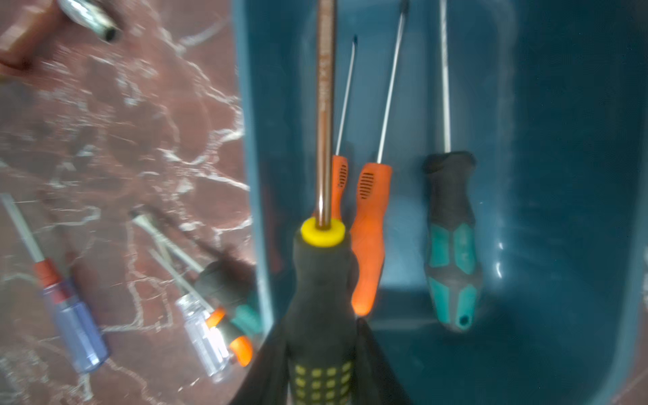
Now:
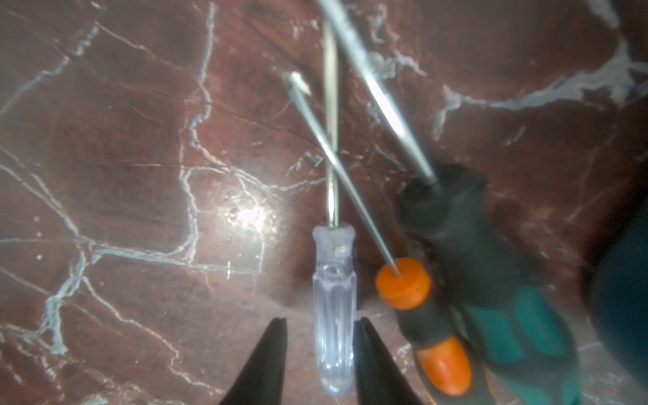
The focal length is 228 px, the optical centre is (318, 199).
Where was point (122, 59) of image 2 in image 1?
[103, 247]
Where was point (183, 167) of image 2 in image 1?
[131, 282]
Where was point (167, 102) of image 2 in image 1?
[121, 258]
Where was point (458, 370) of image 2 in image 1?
[246, 351]
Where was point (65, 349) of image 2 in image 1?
[91, 396]
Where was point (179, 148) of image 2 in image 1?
[128, 275]
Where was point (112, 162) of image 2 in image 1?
[104, 287]
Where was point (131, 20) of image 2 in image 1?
[105, 233]
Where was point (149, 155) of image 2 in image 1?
[117, 281]
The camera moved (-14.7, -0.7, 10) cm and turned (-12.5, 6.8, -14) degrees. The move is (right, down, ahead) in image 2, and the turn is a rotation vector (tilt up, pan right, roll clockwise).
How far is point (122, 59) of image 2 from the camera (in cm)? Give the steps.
Same point in image 1: (103, 247)
Lens distortion: small, but non-square pixels can throw off triangulation
Depth by eye ≈ 7.9 cm
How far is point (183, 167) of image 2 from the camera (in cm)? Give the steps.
Same point in image 1: (131, 282)
Lens distortion: small
Without the rotation = (131, 282) rotated by (12.5, -6.8, 14) degrees = (78, 182)
Shift in x = 78 - 183 = -105 px
Pixels from centre = 78 - 318 = -240 px
Depth = (focal length · move right - pixels from centre · move ahead) / shift = (228 · (-14.7) - (-240) · 10) / (-105) = (-3351.6 - (-2400)) / (-105) = -951.6 / (-105) = 9.1 cm
